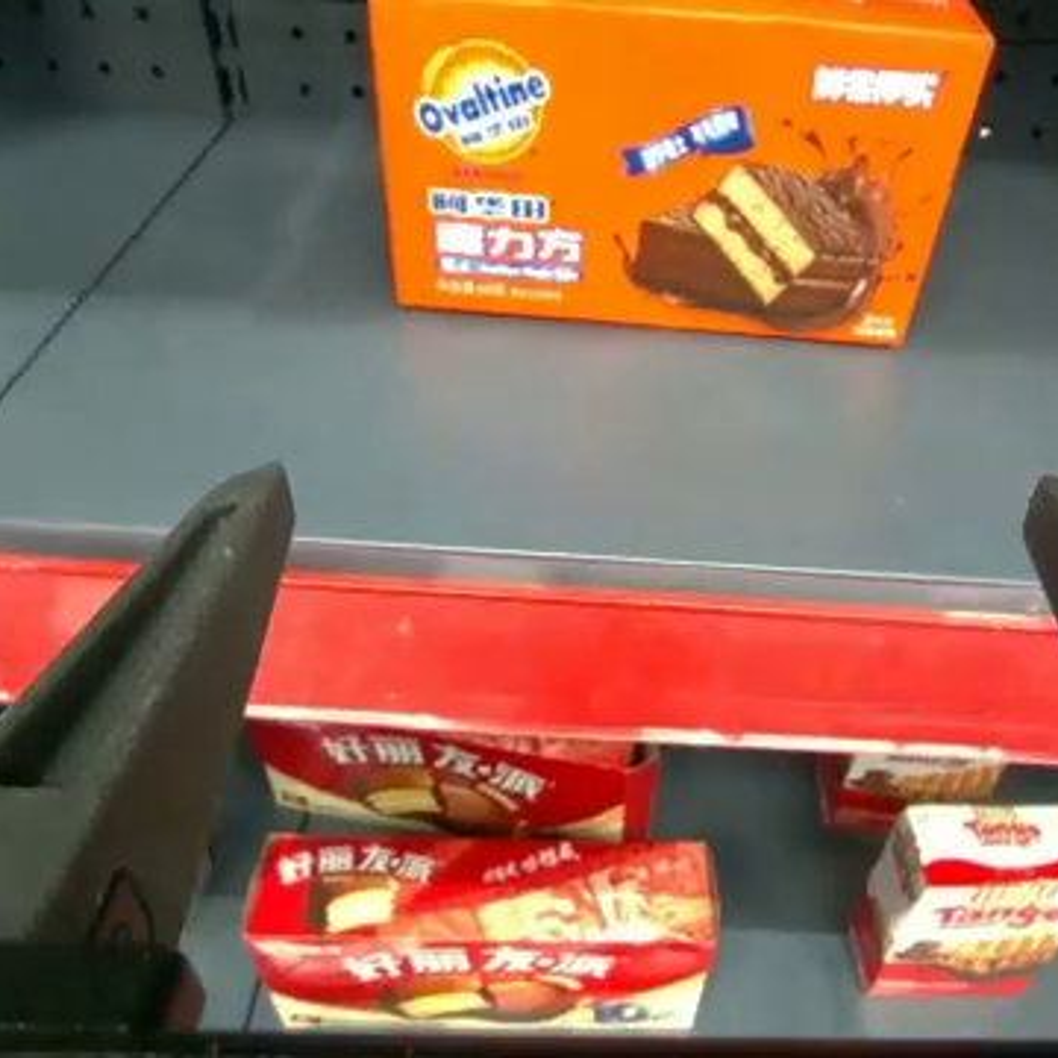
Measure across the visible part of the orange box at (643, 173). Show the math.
Actual size ≈ 18.8 cm
Endpoints: (386, 173), (953, 173)
Apparent size = 953 − 386 = 567 px
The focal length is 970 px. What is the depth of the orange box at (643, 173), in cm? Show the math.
Distance from the camera = focal length × actual size / apparent size = 970 × 18.8 / 567 = 32.2 cm
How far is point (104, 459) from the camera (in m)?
0.276
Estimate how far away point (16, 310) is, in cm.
33.3
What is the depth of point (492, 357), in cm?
33.1
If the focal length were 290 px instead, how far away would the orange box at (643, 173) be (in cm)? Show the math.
Distance from the camera = focal length × actual size / apparent size = 290 × 18.8 / 567 = 9.6 cm
